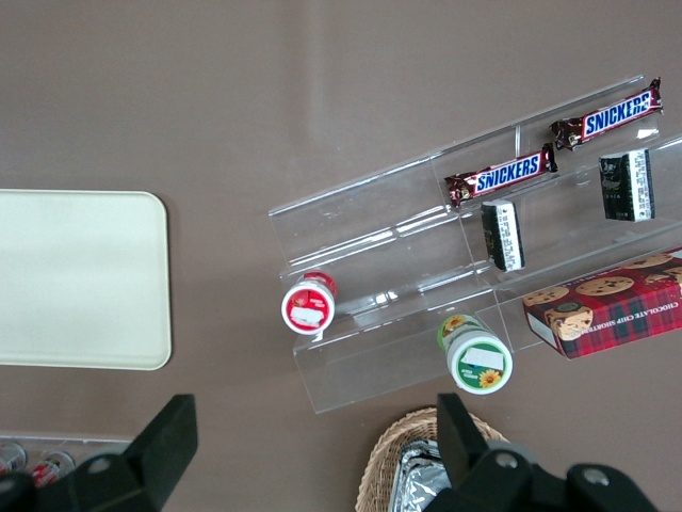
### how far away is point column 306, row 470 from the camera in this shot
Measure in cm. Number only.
62.9

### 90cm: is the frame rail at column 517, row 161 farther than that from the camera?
no frame rail in view

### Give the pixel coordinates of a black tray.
no black tray in this image

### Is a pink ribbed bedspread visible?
no

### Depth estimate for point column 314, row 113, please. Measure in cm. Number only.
55.9

